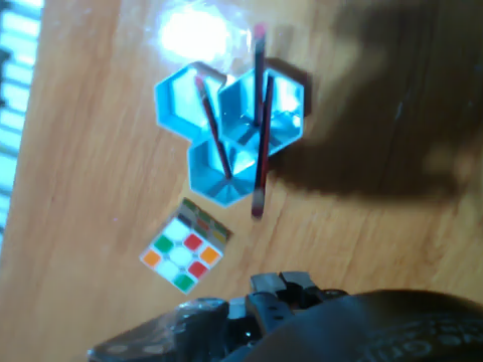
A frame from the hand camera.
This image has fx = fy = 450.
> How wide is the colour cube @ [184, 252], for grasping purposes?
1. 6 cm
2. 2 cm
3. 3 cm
1.
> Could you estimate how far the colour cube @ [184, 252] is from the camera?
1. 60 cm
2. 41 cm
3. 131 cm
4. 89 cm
2.
